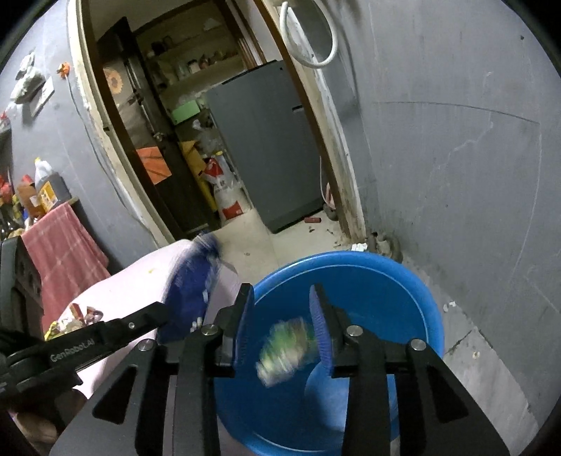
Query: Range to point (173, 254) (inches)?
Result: ~12.1 inches
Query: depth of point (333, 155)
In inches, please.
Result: ~28.5 inches
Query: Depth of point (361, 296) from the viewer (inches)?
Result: ~11.6 inches
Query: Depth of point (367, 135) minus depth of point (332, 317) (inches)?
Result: ~23.0 inches
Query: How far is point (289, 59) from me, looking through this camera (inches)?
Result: ~22.4 inches
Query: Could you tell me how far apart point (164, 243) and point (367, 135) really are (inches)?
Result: ~33.0 inches
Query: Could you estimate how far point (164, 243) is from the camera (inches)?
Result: ~28.5 inches
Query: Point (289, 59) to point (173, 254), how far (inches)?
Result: ~28.4 inches
